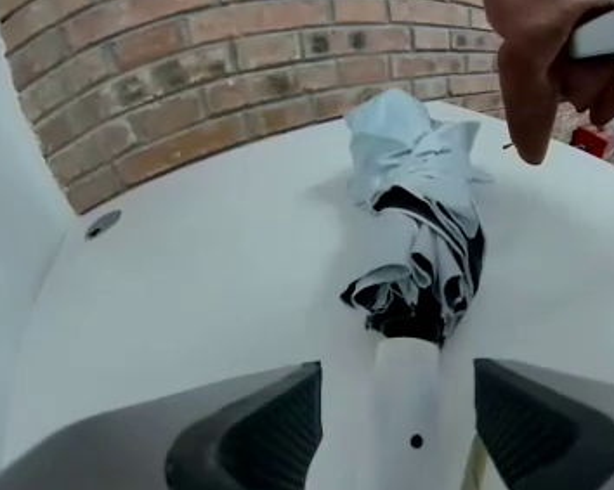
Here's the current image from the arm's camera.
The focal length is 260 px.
The distance from the camera to the reddish-brown cloth at column 542, row 71 is 120 millimetres.
The folded umbrella at column 411, row 219 has a depth from the camera of 139 millimetres.
From the viewpoint of this photo, the point at column 545, row 108 is 135 millimetres away.
